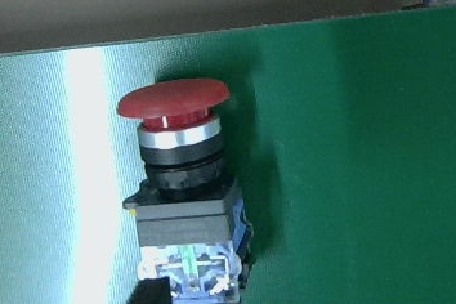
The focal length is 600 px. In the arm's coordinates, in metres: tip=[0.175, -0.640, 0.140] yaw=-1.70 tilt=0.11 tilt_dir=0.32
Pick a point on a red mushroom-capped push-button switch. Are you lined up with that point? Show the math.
Red mushroom-capped push-button switch: pixel (170, 104)
Spot straight below the gripper: (348, 220)
Offset right in the image ≈ -0.062 m
Offset up in the image ≈ 0.048 m
Image right, in the arm's axes = (cos(yaw), sin(yaw)) = (cos(-1.70), sin(-1.70)) = (-0.129, -0.992)
Image up, in the arm's axes = (-sin(yaw), cos(yaw)) = (0.992, -0.129)
Move = offset right × image right + offset up × image up = -0.062 × (-0.129, -0.992) + 0.048 × (0.992, -0.129) = (0.056, 0.055) m
Target = tip + move = (0.175, -0.640) + (0.056, 0.055) = (0.231, -0.585) m
Length of the move = √(0.056² + 0.055²) = 0.078 m
Lined up (within 0.02 m)? 0.078 ≥ 0.02, so no
